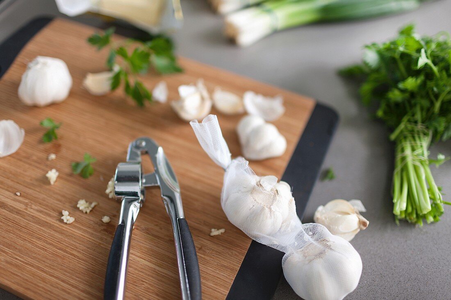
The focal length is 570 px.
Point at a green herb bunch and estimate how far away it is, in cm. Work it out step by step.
Pixel: (136, 62)
Edges: (87, 41), (181, 71)
Size in pixels = sqrt((181 - 87)^2 + (71 - 41)^2) = 99 px
Real size: about 9.5 cm
Distance = focal length * real size / size in pixels = 570 * 9.5 / 99 = 54.7 cm
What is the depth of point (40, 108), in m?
0.52
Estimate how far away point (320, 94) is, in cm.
59.8
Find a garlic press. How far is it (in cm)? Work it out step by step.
Pixel: (129, 214)
Edges: (140, 138), (162, 287)
Size in pixels = sqrt((162 - 140)^2 + (287 - 138)^2) = 151 px
Real size: about 11.6 cm
Distance = focal length * real size / size in pixels = 570 * 11.6 / 151 = 43.8 cm
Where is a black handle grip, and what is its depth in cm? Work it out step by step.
Pixel: (114, 264)
Edges: (108, 299), (120, 224)
Size in pixels = sqrt((120 - 108)^2 + (299 - 224)^2) = 76 px
Real size: about 5.4 cm
Distance = focal length * real size / size in pixels = 570 * 5.4 / 76 = 40.5 cm
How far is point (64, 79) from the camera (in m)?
0.52
